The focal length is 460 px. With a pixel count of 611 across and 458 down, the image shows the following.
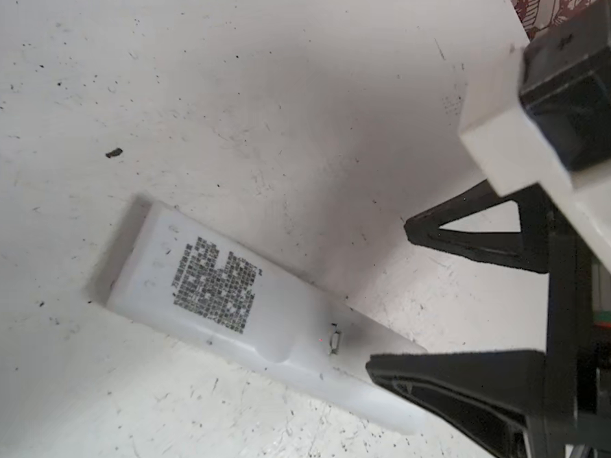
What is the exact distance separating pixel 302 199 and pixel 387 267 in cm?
7.4

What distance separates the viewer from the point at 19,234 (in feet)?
0.625

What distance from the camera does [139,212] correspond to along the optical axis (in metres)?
0.222

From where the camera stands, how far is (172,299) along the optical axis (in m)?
0.199

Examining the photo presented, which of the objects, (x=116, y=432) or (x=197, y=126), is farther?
(x=197, y=126)

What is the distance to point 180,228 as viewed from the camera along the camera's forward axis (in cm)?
21.1

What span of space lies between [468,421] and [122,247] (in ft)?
0.544

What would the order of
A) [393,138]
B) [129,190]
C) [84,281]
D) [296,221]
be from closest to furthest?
[84,281] → [129,190] → [296,221] → [393,138]

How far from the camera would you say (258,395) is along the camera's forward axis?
0.229 m

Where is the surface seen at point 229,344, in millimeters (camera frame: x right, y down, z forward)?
(-34, 48, 209)

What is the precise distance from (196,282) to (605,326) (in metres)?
0.159

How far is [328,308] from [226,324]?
5.9 centimetres

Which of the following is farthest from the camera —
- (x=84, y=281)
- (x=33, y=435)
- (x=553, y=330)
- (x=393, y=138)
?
(x=393, y=138)

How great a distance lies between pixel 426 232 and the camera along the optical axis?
248mm

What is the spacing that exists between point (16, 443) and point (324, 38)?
287 millimetres

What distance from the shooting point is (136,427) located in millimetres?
194

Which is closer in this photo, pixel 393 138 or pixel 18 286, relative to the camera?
pixel 18 286

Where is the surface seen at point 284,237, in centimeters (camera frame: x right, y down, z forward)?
(-1.2, 0.5, 26.5)

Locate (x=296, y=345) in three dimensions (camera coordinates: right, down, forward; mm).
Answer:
(-4, 53, 226)

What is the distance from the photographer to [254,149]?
271mm

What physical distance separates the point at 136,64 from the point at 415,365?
7.64 inches

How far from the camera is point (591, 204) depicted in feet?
0.427

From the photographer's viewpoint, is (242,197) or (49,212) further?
(242,197)
